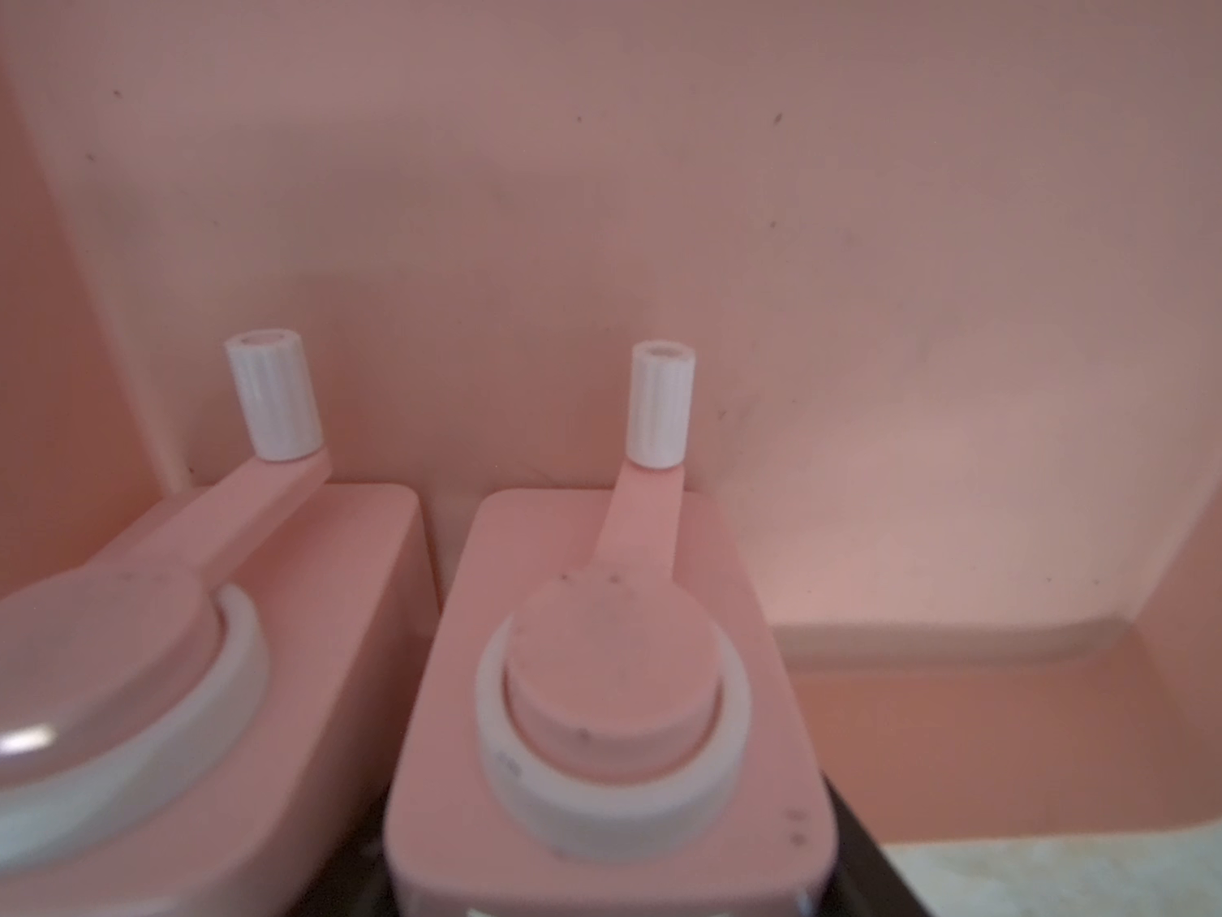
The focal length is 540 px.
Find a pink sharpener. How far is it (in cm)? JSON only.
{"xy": [127, 762], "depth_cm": 5.6}
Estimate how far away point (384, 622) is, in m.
0.088
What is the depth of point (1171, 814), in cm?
13.4
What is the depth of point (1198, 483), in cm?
13.6
